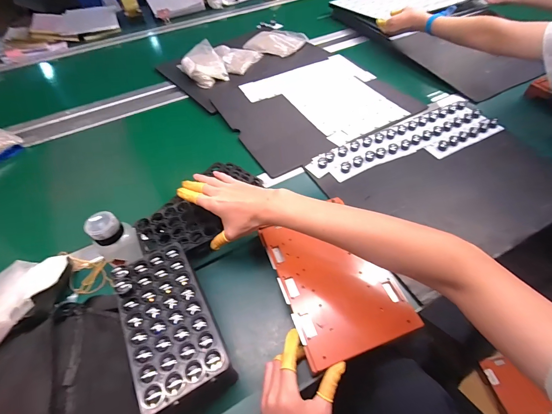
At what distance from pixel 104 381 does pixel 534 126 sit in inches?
44.28

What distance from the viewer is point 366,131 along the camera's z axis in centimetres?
70.8

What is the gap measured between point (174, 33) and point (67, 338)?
3.958 feet

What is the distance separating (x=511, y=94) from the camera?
0.810 meters

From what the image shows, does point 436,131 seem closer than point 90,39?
Yes

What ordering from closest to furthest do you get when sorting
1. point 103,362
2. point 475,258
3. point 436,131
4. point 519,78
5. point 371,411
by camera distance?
point 475,258 < point 103,362 < point 371,411 < point 436,131 < point 519,78

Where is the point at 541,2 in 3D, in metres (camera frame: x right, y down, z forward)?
(0.783, -0.603, 0.847)

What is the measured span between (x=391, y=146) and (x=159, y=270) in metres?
0.534

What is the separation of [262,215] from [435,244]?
215 millimetres

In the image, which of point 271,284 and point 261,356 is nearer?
point 261,356

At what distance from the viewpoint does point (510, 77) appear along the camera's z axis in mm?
792

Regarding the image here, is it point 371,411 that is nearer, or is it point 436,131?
point 371,411

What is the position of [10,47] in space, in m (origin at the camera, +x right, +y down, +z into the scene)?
(-0.961, -0.576, 1.039)

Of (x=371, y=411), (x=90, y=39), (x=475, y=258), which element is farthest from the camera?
(x=90, y=39)

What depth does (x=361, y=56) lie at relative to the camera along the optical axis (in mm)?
966

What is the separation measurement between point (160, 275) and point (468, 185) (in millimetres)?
623

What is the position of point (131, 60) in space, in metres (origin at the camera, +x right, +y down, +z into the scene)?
(-0.592, -0.602, 1.174)

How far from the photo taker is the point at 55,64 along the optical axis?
1068mm

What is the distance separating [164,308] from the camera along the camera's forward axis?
37.8cm

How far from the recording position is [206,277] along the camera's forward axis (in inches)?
19.21

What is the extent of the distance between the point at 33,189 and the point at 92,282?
494mm

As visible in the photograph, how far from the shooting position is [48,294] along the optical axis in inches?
17.84

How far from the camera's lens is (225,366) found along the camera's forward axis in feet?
1.101
